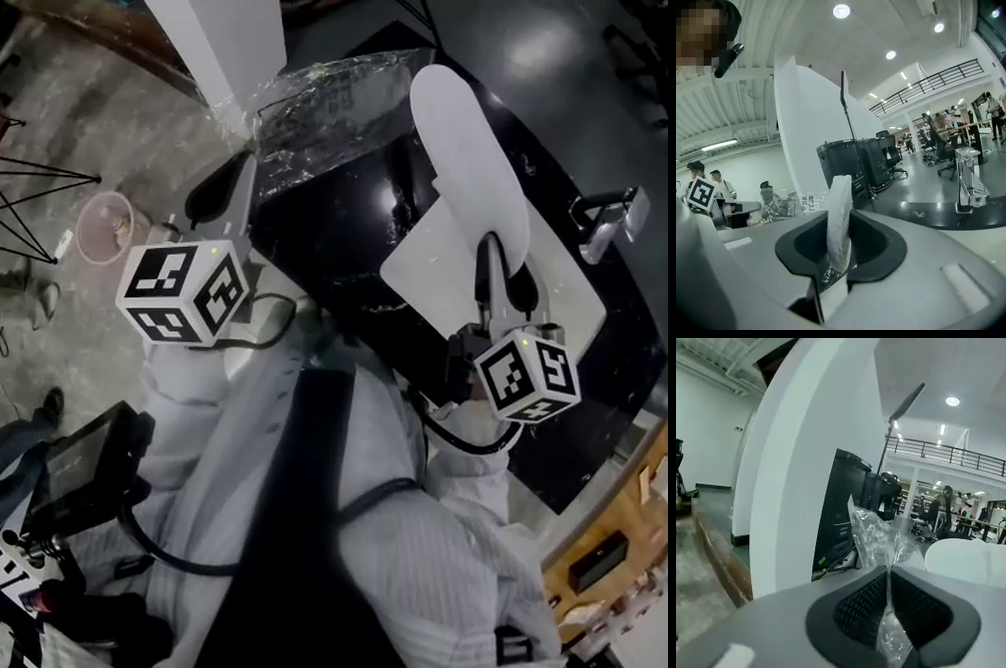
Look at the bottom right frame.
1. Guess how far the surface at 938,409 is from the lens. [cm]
About 416.5 cm.
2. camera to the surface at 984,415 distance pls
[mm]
About 3017 mm.
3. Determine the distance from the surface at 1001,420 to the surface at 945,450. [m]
About 2.779 m.
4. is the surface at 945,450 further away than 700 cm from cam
No.
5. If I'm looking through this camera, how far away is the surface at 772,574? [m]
About 0.547 m.
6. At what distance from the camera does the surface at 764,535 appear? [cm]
About 55.9 cm.
